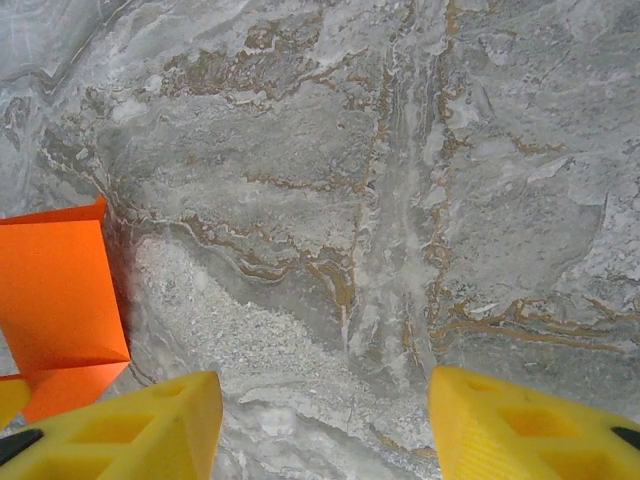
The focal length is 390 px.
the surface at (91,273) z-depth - 25.4 cm.
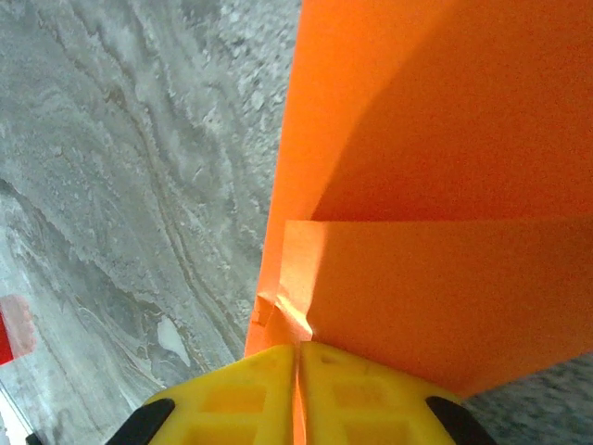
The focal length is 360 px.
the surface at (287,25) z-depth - 7.3 cm.
